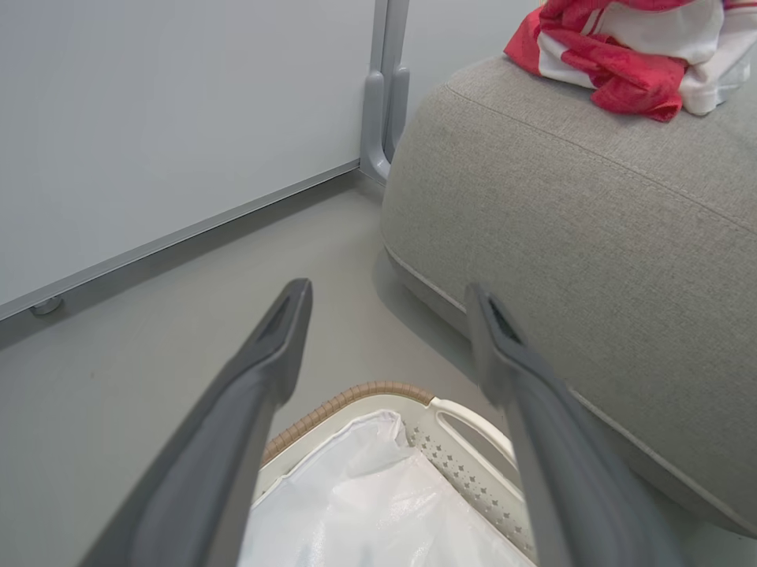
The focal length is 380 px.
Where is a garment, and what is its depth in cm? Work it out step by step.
Position in the image: (655, 52)
Edge pixels: (513, 60), (747, 60)
Span in the image = 747 − 513 = 234 px
Real span ≈ 20.5 cm
Distance = focal length × real span ÷ span in the image = 380 × 20.5 ÷ 234 = 33.3 cm
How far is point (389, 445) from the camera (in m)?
0.351
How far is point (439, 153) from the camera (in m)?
0.400
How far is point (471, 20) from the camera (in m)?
0.771
